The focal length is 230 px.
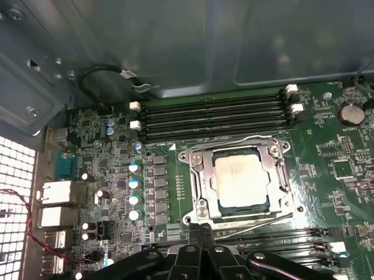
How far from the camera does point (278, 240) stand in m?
0.18

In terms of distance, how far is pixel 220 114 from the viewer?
0.22 meters

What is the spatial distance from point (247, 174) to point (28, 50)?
0.600ft

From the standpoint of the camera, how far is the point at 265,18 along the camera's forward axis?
0.505 ft

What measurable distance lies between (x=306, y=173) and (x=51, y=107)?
0.22 m

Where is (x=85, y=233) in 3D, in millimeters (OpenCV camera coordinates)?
(-84, 74, 189)

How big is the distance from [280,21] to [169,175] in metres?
0.15

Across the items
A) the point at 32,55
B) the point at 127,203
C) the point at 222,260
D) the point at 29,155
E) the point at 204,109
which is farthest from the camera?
the point at 204,109

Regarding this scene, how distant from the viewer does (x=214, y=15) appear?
0.489 ft

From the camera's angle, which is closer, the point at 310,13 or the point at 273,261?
the point at 273,261

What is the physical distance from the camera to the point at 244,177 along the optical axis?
19.6 cm

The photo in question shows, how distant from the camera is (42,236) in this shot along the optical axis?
0.18 meters

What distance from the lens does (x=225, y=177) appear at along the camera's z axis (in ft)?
0.65

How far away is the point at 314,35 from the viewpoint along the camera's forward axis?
0.17m

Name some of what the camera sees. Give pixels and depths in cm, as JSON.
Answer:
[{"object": "cpu cover", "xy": [198, 169], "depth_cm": 20.5}]

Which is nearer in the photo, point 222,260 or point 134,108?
point 222,260

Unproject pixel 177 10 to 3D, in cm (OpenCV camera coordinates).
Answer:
(-0.6, -8.3, 14.3)

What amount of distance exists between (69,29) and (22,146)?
0.305 ft
